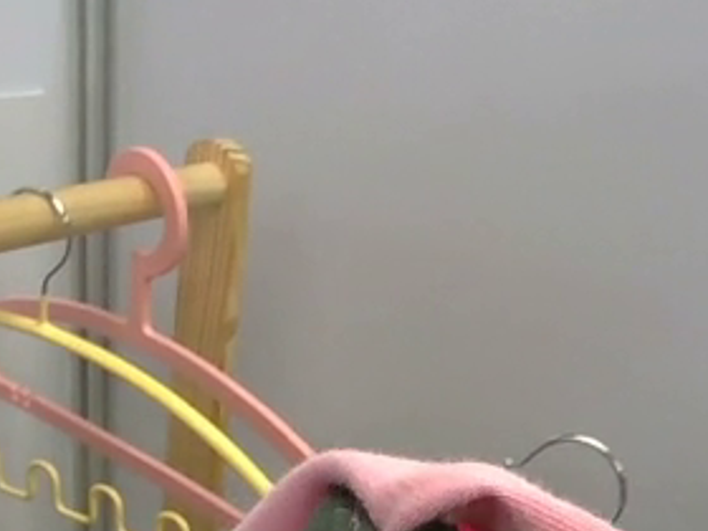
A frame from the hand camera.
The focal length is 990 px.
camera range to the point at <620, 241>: 744 mm
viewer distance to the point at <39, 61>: 860 mm
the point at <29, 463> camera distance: 943 mm
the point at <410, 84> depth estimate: 792 mm
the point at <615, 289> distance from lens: 753 mm
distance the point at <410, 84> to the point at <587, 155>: 149 mm
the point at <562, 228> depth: 762 mm
